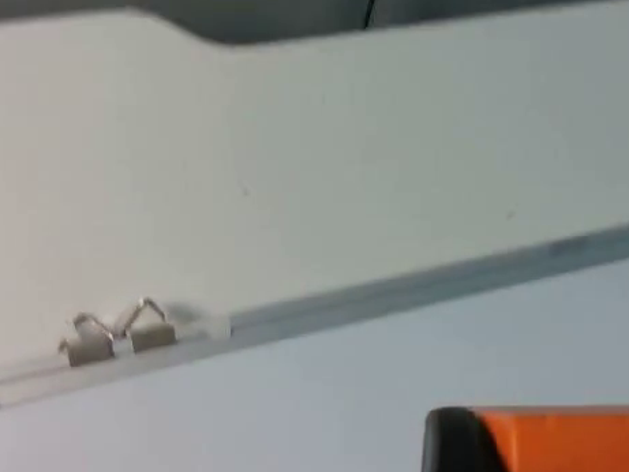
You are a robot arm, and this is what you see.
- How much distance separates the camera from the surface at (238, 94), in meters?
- ~0.441 meters
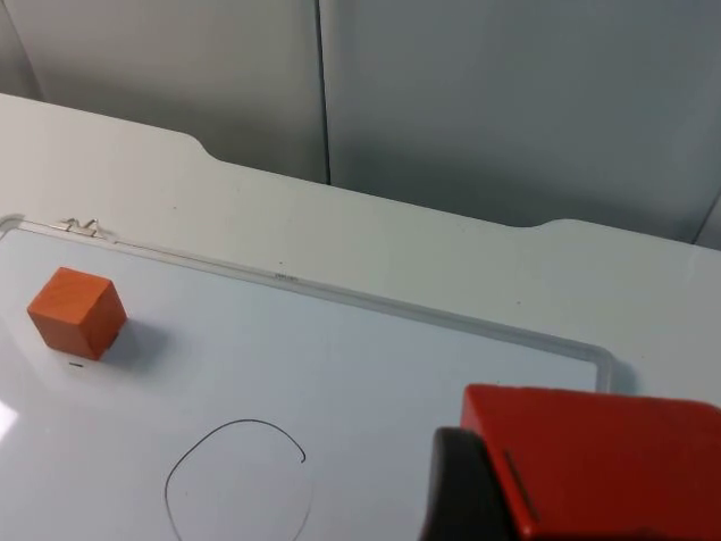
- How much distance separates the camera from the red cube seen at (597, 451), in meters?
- ~0.113 meters
